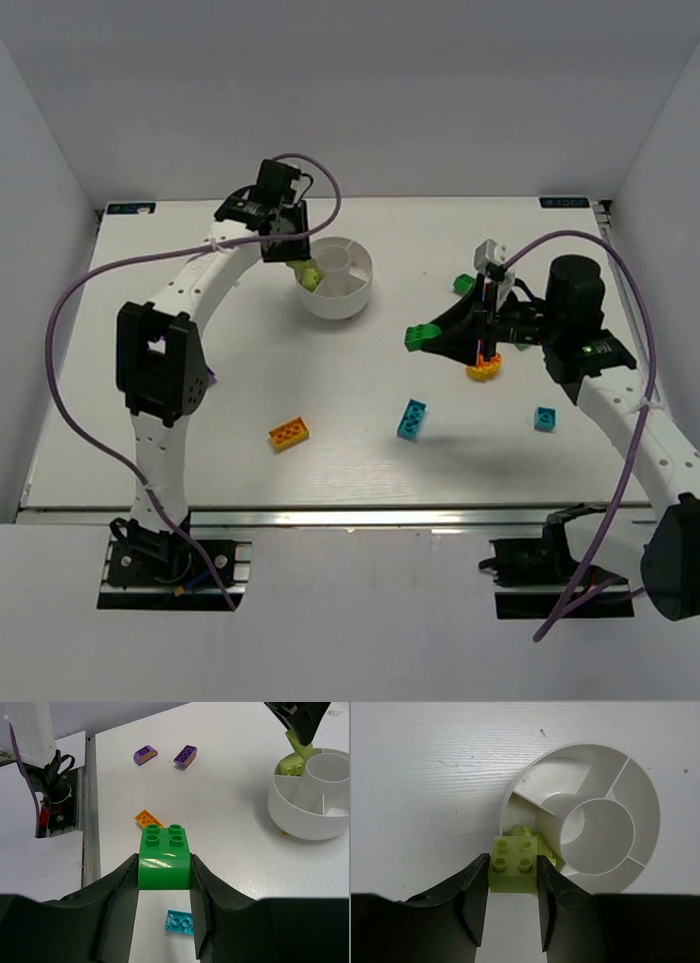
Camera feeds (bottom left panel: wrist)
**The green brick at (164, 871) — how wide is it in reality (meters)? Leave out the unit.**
0.031

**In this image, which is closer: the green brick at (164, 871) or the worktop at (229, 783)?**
green brick

